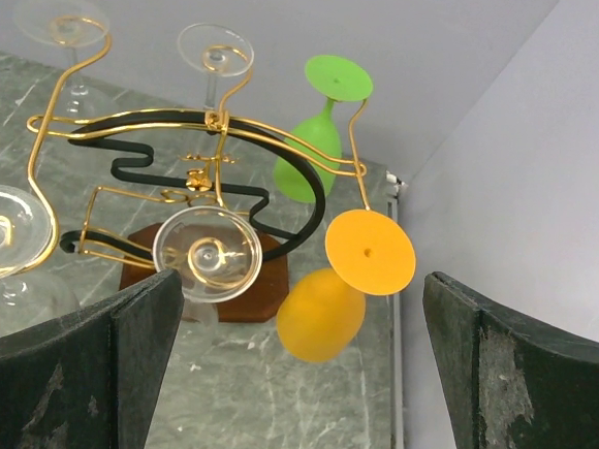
[request] closer to camera: pixel column 250, row 57 or pixel column 22, row 47?
[reply] pixel column 250, row 57
[request] Give the depth of pixel column 34, row 243 relative to the camera. A rough figure will do.
[reply] about 10 inches
[request] I want to know how far pixel column 489, row 172 is from the camera. A rough figure will do.
[reply] about 21 inches
[request] How far away from the viewer does pixel column 176, row 182 sit? A rough figure will do.
[reply] about 15 inches
[request] Give me the depth of pixel column 444, row 46. A rough figure will do.
[reply] about 22 inches
[request] At what distance from the camera does pixel column 496, row 26 appear? A rough figure will do.
[reply] about 20 inches
